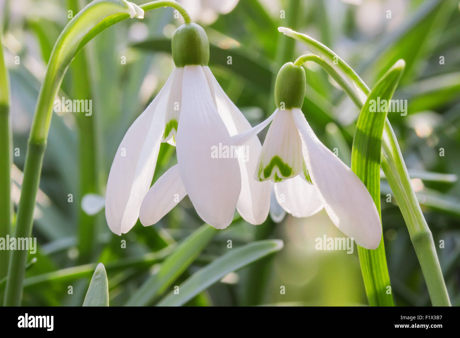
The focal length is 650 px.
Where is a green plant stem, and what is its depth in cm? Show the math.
Pixel: (391, 172)
Edge pixels: (303, 34), (448, 303)
Span in the image = √((448 - 303)² + (303 - 34)²) = 306 px
Real span ≈ 4.2 cm
Distance from the camera = focal length × real span / span in the image = 650 × 4.2 / 306 = 8.9 cm
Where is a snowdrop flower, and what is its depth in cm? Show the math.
Pixel: (195, 146)
Edge pixels: (155, 222), (201, 27)
Span in the image = √((201 - 155)² + (222 - 27)²) = 200 px
Real span ≈ 2.7 cm
Distance from the camera = focal length × real span / span in the image = 650 × 2.7 / 200 = 8.8 cm
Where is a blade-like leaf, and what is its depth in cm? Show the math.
Pixel: (372, 179)
Edge pixels: (372, 304), (397, 61)
Span in the image = √((397 - 372)² + (304 - 61)²) = 244 px
Real span ≈ 3.3 cm
Distance from the camera = focal length × real span / span in the image = 650 × 3.3 / 244 = 8.8 cm
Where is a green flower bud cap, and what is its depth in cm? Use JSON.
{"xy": [289, 87], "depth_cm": 8.7}
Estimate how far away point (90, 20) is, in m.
0.094
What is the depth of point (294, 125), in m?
0.088
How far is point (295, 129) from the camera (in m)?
0.088
